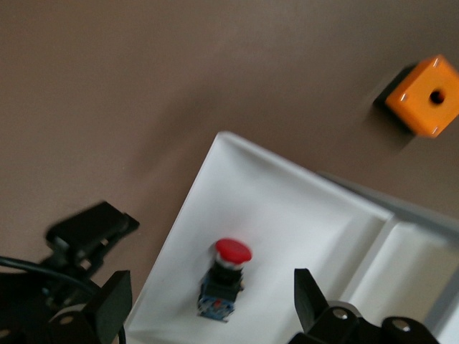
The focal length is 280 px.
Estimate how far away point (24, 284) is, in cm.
20.9
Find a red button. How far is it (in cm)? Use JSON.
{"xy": [233, 251], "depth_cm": 30.1}
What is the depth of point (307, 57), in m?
0.406
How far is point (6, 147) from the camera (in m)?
0.416
